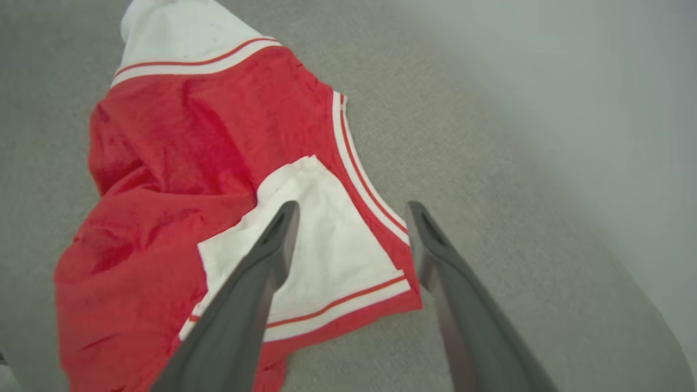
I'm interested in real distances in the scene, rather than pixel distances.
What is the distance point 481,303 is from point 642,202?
524 millimetres

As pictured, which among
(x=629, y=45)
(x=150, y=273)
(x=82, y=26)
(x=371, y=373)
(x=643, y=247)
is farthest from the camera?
(x=643, y=247)

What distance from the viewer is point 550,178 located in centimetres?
31.7

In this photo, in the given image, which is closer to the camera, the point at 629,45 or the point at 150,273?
the point at 150,273

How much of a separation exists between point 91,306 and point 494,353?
0.720ft

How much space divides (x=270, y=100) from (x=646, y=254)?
0.626m

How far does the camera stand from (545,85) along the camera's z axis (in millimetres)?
399

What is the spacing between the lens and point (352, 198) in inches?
9.20

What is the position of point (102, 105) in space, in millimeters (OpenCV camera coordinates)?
(-183, -66, 191)

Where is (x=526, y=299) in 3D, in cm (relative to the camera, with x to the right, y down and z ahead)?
(17.3, 10.3, 25.3)

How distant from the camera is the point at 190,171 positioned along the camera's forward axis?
20.5cm

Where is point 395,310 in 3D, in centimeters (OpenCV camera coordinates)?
(3.7, 9.1, 20.9)

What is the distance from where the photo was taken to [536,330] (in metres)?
0.248

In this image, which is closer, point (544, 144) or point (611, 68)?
point (611, 68)

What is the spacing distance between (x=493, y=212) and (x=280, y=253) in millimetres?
254

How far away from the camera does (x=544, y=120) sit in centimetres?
42.9

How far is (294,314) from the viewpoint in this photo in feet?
0.594

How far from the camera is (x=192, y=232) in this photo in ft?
0.594

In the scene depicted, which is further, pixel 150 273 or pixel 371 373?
pixel 371 373

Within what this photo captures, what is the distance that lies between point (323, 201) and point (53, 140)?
8.97 inches

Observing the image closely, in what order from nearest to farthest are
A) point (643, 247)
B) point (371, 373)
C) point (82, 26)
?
point (371, 373)
point (82, 26)
point (643, 247)

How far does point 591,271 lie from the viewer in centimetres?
29.0

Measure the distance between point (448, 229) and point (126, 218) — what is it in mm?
260
